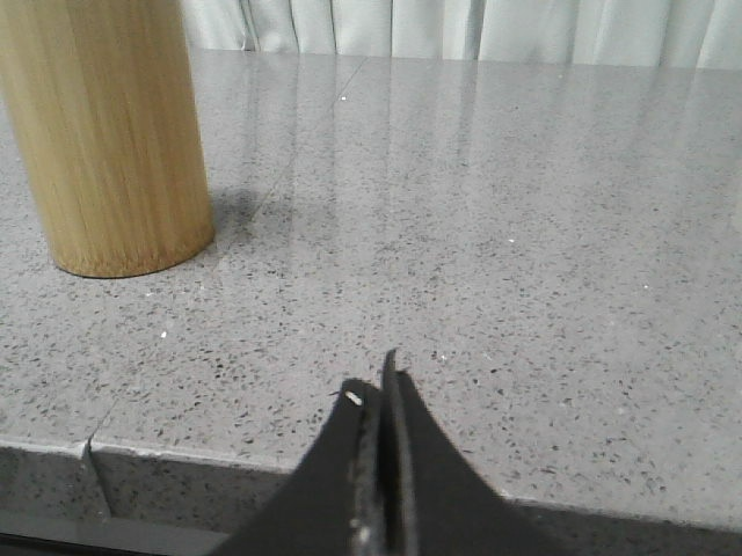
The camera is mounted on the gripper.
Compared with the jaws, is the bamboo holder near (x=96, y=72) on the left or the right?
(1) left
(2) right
(1) left
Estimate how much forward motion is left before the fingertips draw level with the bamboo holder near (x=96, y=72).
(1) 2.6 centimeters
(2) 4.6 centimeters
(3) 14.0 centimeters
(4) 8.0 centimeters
(3) 14.0 centimeters
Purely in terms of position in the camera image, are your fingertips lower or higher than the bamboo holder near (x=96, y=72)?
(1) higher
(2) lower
(2) lower
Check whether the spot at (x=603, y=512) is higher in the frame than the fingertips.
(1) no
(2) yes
(1) no
